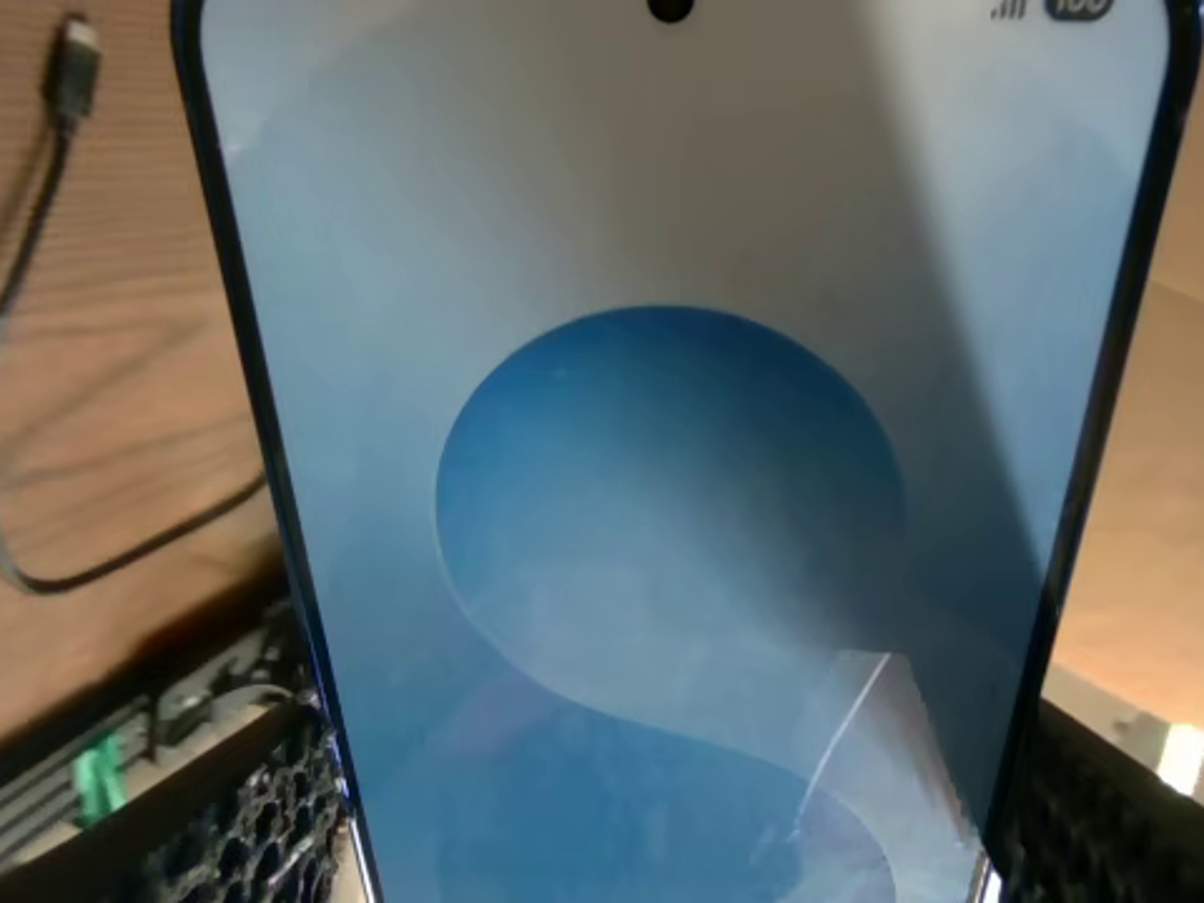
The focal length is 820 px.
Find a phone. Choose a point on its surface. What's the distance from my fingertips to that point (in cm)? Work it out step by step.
Where the fingertips would meet: pixel (667, 740), depth ≈ 9.5 cm
Phone: pixel (688, 262), depth ≈ 6.9 cm
Ahead = object depth − fingertip depth = 6.9 − 9.5 = -2.6 cm
Right of the fingertips ≈ 0.2 cm
Down from the fingertips ≈ -5.0 cm
Straight-line distance = √(ahead² + right² + down²) = √((-2.6)² + 0.2² + (-5.0)²) = 5.6 cm
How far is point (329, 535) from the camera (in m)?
0.081
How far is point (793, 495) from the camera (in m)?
0.077
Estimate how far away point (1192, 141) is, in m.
0.713
